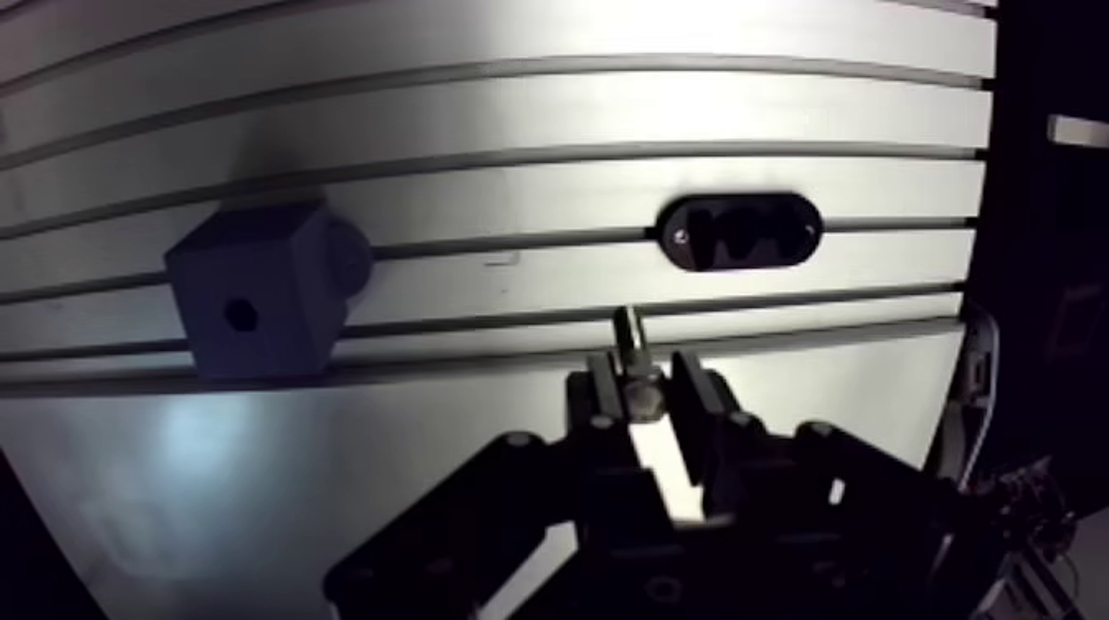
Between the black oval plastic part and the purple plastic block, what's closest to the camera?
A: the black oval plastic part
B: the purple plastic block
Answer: B
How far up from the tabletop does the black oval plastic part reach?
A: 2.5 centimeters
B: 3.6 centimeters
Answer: B
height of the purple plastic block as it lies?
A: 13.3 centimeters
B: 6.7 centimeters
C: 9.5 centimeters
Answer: B
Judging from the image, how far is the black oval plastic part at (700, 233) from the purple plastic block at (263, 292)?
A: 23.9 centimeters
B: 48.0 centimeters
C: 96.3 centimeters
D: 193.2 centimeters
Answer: A
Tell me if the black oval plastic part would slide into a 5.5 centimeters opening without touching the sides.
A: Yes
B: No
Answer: A
